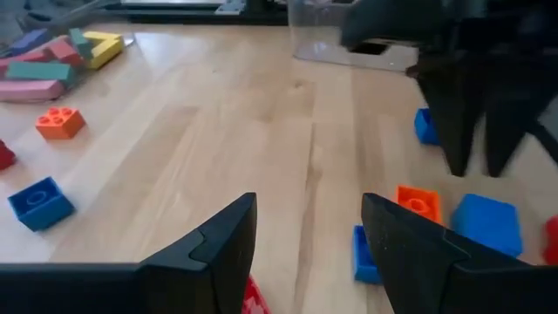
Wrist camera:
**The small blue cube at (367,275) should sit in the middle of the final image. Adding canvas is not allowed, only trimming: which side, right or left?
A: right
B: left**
B

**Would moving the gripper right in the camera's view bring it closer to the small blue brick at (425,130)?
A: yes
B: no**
A

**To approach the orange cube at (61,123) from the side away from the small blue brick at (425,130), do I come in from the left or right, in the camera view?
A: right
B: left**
B

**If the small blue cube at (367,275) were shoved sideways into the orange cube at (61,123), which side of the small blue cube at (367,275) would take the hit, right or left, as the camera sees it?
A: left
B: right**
A

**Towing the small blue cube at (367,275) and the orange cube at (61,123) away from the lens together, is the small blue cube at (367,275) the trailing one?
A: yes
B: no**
A

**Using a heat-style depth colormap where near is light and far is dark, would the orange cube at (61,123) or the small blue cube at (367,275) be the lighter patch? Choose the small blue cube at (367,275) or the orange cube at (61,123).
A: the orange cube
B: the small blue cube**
B

